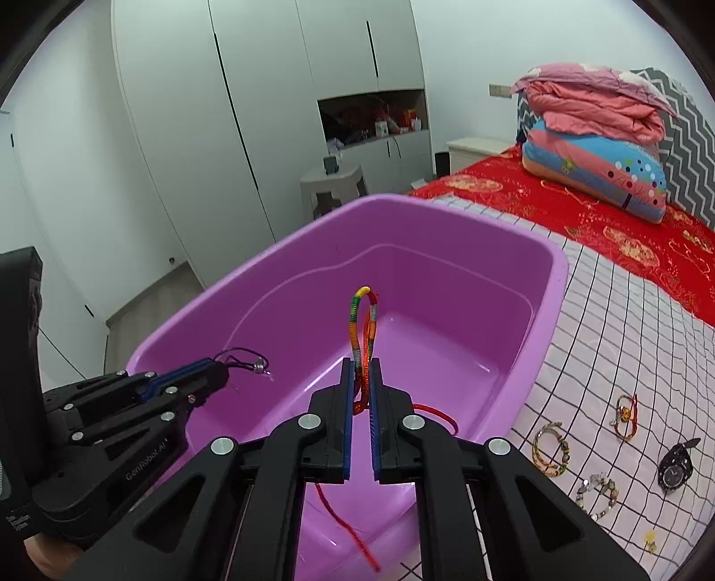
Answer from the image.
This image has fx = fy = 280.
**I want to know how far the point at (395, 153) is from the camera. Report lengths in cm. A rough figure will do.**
roughly 185 cm

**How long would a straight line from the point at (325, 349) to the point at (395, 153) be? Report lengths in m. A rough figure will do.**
roughly 1.94 m

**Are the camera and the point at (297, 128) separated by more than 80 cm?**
yes

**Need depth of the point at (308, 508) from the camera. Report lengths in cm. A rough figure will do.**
roughly 23 cm

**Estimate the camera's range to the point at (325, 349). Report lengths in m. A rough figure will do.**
roughly 0.36 m

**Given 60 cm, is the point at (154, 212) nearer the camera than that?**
no

